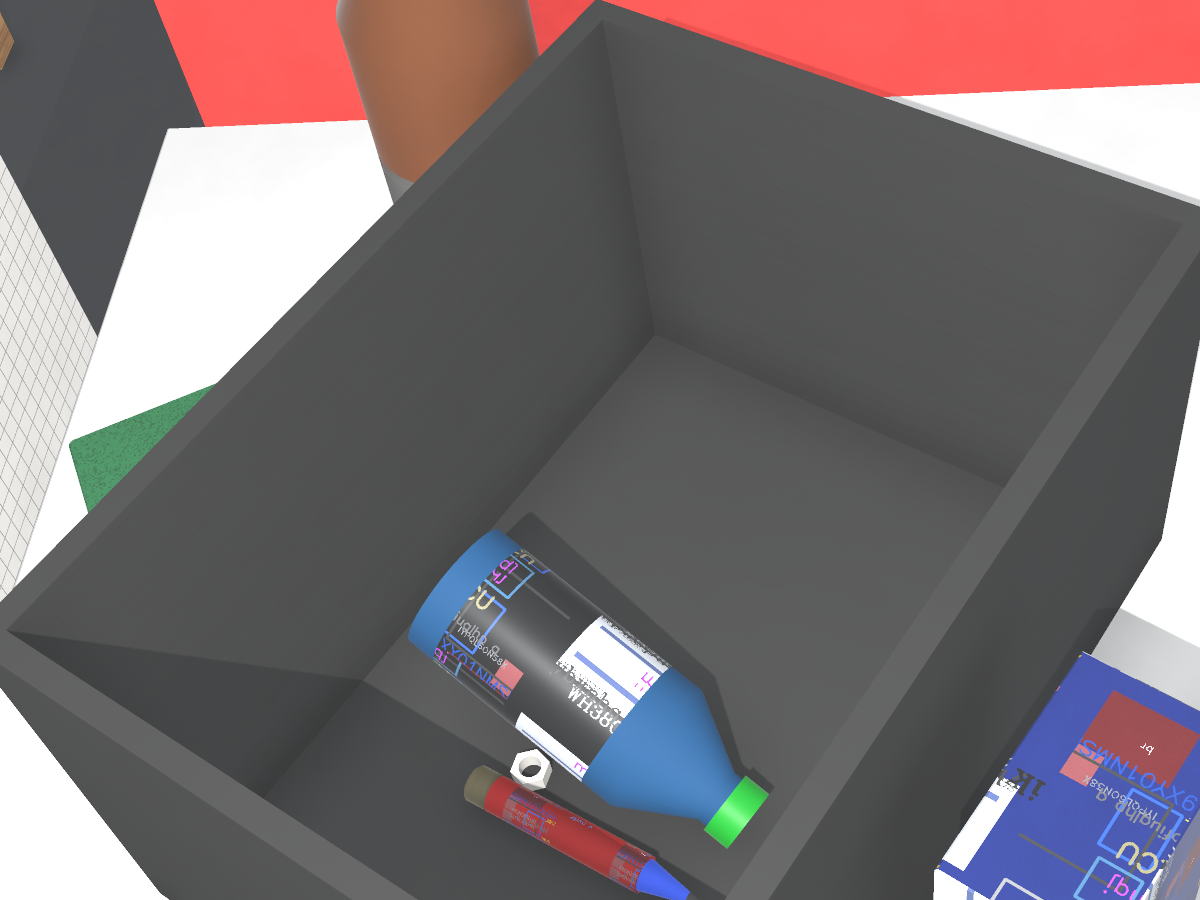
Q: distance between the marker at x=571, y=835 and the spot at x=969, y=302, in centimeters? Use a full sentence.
The direct distance between the marker at x=571, y=835 and the spot at x=969, y=302 works out to 29.6 cm.
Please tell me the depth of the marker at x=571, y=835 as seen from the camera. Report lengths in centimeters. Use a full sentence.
The marker at x=571, y=835 sits 79.4 cm from the camera.
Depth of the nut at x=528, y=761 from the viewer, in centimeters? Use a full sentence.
The picture puts the nut at x=528, y=761 at a depth of 83.4 cm.
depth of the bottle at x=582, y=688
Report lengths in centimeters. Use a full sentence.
From where the picture was taken, the bottle at x=582, y=688 is about 77.4 cm away.
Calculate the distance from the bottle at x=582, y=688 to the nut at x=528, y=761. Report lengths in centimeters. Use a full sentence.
The distance separating the bottle at x=582, y=688 and the nut at x=528, y=761 is roughly 7.7 cm.
